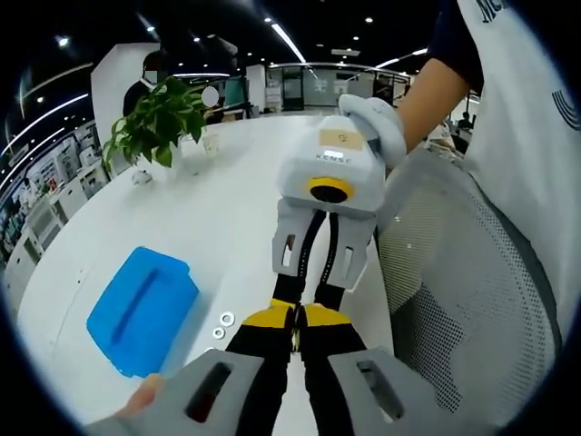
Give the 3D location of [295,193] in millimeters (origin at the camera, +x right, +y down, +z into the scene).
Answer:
(1, -18, 132)

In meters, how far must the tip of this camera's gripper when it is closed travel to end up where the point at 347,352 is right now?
0.06

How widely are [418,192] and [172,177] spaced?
0.69 meters

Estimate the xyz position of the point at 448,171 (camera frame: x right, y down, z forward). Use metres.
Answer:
(0.211, -0.065, 0.193)

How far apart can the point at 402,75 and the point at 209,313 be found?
22.373 ft

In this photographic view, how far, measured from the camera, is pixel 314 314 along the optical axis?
9.2cm

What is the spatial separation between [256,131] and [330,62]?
5.66 m

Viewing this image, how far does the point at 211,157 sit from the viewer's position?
2.194ft

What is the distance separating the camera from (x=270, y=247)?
0.29 meters

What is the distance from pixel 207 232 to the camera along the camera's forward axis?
322 millimetres

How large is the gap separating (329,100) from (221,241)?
20.218 feet

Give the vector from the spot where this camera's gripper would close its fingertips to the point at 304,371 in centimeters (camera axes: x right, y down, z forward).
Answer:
(0.7, 9.4, 3.1)

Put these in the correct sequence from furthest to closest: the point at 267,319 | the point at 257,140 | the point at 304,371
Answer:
the point at 257,140 > the point at 304,371 > the point at 267,319

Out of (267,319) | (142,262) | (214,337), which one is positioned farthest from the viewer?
(142,262)

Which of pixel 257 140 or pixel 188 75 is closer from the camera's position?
pixel 257 140

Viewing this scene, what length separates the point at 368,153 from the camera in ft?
0.38

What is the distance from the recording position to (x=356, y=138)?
0.389 feet

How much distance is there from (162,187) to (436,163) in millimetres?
688

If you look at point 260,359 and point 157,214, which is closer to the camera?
point 260,359

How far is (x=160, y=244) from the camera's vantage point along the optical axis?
0.30 metres

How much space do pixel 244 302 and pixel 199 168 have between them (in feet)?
1.74

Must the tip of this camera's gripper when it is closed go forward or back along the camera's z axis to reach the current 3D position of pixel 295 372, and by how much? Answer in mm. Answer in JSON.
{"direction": "forward", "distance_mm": 30}

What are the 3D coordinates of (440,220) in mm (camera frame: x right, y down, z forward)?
(196, 3, 199)

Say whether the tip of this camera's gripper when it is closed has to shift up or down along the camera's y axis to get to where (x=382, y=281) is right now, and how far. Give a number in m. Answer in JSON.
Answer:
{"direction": "down", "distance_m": 0.026}

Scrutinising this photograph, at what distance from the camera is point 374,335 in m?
0.17

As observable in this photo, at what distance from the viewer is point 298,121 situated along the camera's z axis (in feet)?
3.99
